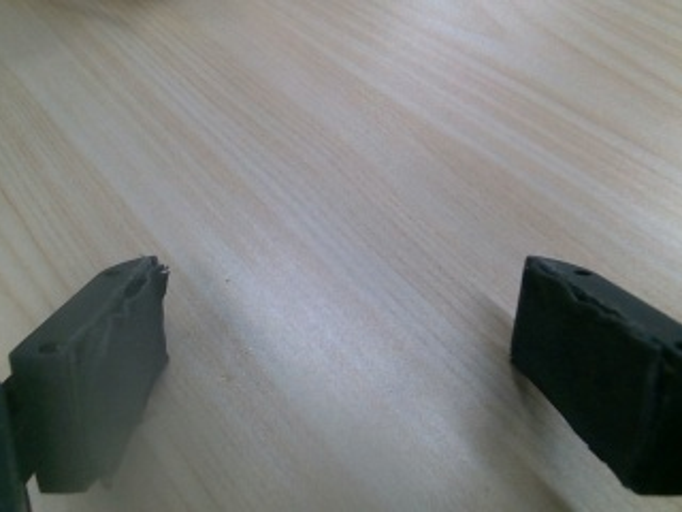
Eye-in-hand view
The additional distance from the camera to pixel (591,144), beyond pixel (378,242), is 2.1 centimetres.
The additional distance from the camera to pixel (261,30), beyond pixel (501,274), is 3.9 centimetres.
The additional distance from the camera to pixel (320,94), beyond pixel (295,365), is 4.1 centimetres.
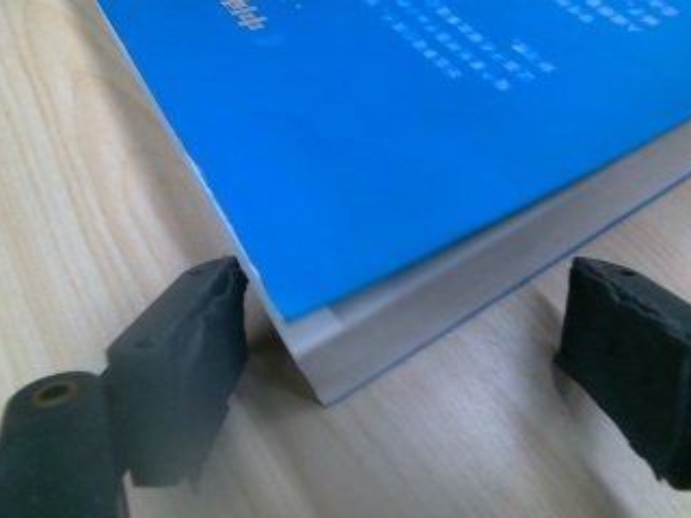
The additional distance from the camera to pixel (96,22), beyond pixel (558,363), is 5.3 centimetres.
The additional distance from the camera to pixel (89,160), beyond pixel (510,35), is 3.8 centimetres.
